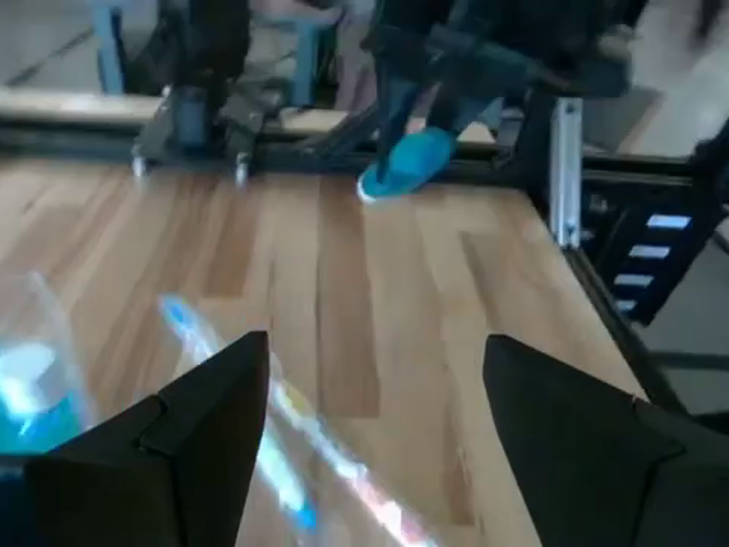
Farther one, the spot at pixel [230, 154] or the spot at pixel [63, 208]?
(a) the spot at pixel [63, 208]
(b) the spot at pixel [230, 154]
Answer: (b)
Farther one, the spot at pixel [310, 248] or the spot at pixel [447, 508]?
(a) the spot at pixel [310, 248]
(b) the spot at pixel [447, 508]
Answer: (a)
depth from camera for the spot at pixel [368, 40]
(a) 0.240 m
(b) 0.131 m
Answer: (a)
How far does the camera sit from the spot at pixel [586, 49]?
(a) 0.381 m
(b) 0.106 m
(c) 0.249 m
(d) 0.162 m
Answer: (c)
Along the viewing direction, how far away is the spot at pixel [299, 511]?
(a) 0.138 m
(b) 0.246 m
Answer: (b)
